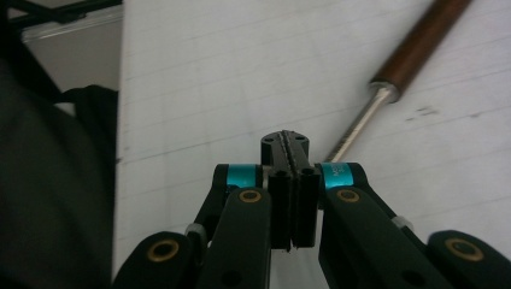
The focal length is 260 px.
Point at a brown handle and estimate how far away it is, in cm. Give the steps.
Location: (421, 46)
Edge pixels: (409, 33), (433, 50)
Span in the image = sqrt((433 - 409)^2 + (50 - 33)^2) = 29 px
Physical span ≈ 1.5 cm
Distance = focal length * physical span / span in the image = 260 * 1.5 / 29 = 13.4 cm
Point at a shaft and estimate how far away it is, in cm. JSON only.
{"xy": [360, 123], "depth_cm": 12.9}
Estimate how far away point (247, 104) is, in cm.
14.5
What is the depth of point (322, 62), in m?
0.150
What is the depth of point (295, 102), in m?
0.141
